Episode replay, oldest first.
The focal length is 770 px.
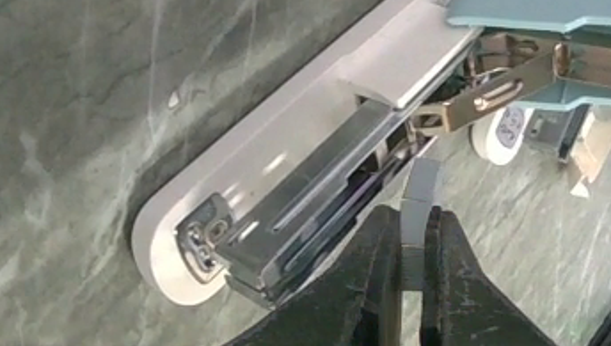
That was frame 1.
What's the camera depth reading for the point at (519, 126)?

Depth: 277 millimetres.

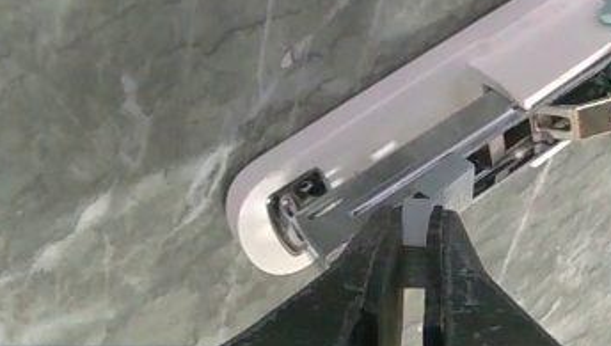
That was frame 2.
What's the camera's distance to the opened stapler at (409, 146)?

Maybe 161 millimetres.

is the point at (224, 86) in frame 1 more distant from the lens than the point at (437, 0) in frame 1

No

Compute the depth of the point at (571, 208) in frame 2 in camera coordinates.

Estimated at 242 millimetres.

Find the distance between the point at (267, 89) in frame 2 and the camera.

157 millimetres, roughly.

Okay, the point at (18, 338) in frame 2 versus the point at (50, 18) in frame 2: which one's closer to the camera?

The point at (50, 18) in frame 2 is in front.

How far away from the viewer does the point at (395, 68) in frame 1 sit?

188 millimetres, roughly.

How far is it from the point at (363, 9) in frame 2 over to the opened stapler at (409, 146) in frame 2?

That's roughly 30 millimetres.

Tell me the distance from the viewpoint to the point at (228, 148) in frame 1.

I'd estimate 179 millimetres.

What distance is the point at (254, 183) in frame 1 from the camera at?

It's roughly 177 millimetres from the lens.

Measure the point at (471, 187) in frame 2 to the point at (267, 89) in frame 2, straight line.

I'd say 46 millimetres.

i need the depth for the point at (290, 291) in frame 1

Maybe 169 millimetres.

